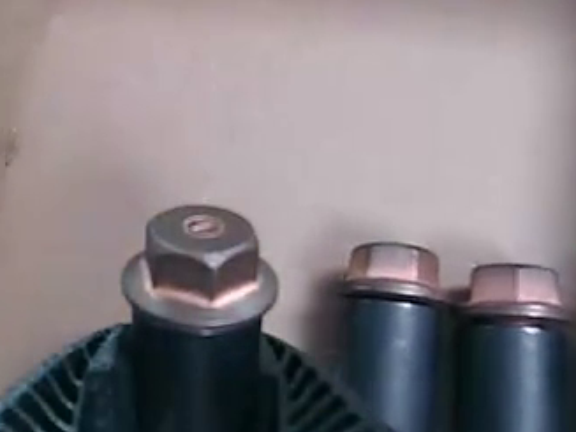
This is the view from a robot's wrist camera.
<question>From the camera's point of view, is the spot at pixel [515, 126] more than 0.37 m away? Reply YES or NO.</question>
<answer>NO.</answer>
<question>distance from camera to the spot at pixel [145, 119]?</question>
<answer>Around 0.178 m.</answer>
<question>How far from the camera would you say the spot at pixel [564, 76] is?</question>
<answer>0.171 m, roughly.</answer>
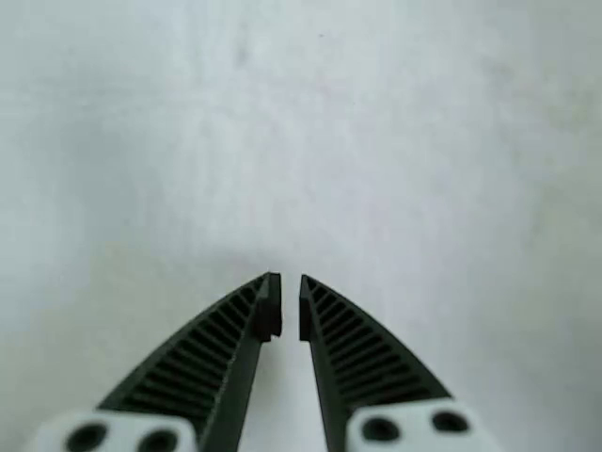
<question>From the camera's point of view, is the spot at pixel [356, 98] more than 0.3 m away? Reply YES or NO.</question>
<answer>NO.</answer>
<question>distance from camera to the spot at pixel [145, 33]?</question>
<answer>Around 0.178 m.</answer>
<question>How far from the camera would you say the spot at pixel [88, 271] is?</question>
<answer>0.163 m, roughly.</answer>
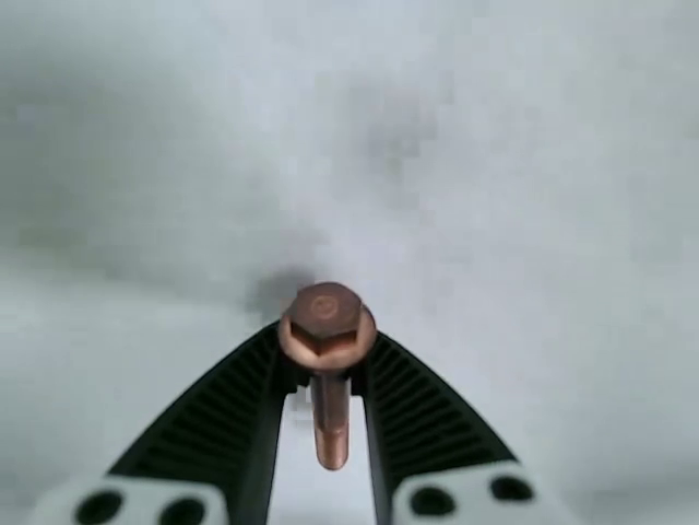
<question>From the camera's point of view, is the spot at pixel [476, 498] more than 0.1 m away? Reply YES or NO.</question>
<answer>NO.</answer>
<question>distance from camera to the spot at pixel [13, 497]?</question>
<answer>Around 0.204 m.</answer>
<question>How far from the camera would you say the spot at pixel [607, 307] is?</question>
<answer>0.161 m, roughly.</answer>
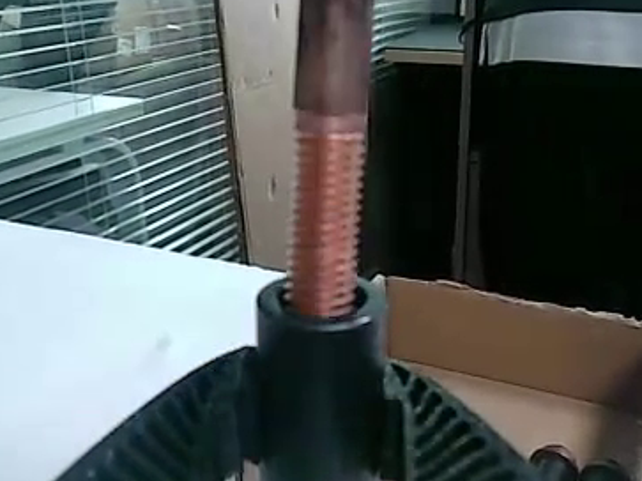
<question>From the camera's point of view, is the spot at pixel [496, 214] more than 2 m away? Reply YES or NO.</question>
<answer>NO.</answer>
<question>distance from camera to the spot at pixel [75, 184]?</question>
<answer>Around 1.003 m.</answer>
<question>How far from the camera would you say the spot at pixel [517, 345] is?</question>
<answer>0.409 m, roughly.</answer>
